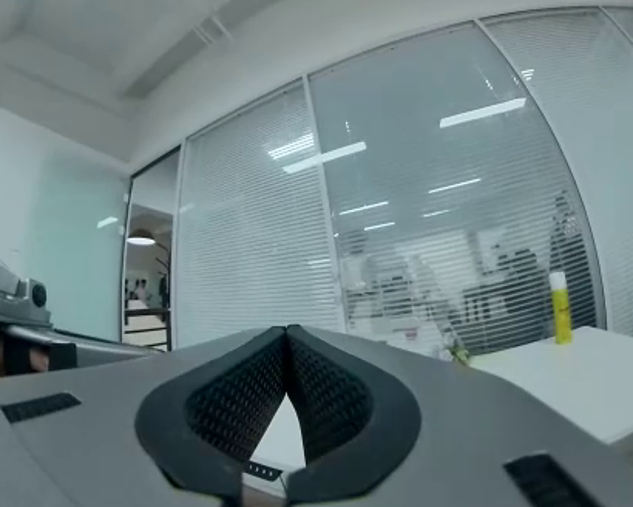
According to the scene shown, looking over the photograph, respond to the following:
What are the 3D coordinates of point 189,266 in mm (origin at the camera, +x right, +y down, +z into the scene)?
(-784, 102, 1341)

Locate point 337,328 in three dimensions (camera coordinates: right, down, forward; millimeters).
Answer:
(88, 313, 978)

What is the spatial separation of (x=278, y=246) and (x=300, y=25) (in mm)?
1587

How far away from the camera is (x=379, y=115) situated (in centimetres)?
98.1

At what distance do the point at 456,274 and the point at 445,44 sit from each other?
116.1cm

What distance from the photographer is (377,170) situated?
97.3 centimetres

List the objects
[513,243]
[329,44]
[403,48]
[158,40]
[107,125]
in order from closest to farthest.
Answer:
[513,243]
[403,48]
[329,44]
[158,40]
[107,125]

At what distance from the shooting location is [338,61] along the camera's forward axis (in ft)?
3.486

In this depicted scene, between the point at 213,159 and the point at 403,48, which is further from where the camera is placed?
the point at 213,159

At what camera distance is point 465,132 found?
0.829m

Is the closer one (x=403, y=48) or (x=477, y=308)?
(x=477, y=308)

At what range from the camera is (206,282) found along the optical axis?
1274 mm

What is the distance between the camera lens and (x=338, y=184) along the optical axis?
1.035 meters

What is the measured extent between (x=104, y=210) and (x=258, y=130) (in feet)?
5.372

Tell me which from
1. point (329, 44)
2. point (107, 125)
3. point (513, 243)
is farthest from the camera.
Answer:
point (107, 125)

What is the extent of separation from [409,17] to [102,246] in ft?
9.431

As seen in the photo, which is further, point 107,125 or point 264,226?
point 107,125

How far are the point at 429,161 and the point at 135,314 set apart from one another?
2458mm

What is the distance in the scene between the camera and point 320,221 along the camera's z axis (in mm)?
1052

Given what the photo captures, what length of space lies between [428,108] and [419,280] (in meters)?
0.762

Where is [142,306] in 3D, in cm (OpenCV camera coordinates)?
(-146.2, 51.0, 171.5)

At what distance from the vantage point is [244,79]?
4.320ft

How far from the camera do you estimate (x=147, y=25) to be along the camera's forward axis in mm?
1140
